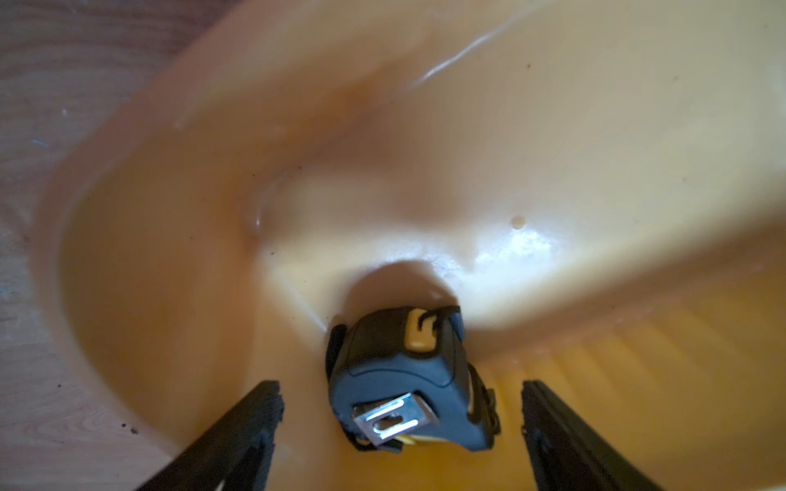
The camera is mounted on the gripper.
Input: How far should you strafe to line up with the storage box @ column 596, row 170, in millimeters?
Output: Right 78 mm.
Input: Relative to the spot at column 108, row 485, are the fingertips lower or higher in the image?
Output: Higher.
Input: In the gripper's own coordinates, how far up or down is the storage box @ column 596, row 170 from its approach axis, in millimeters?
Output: Up 62 mm.
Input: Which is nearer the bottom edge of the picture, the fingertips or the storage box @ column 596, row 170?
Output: The fingertips.
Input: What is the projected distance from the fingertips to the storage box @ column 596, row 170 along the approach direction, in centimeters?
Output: 4.4 cm.
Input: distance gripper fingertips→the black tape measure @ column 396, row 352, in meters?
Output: 0.015 m.
